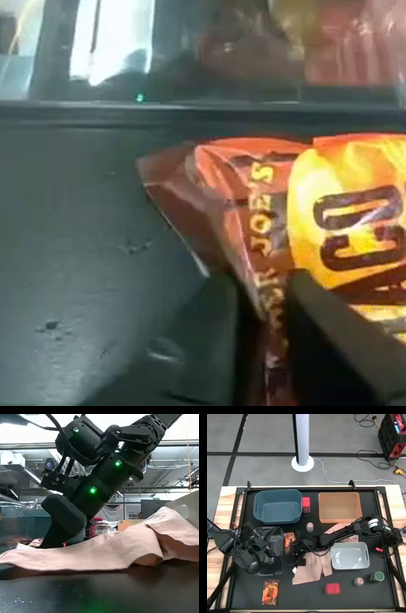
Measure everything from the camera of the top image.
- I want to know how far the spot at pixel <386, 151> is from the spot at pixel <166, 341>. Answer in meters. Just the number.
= 0.058
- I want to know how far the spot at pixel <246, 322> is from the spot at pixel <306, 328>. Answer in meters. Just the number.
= 0.011
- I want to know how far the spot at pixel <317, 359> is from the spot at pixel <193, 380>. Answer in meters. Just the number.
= 0.027
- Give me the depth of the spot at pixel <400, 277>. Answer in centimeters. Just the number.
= 9.3
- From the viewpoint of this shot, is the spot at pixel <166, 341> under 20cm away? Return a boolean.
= True
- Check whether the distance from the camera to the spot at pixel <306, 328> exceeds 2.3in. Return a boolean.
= True
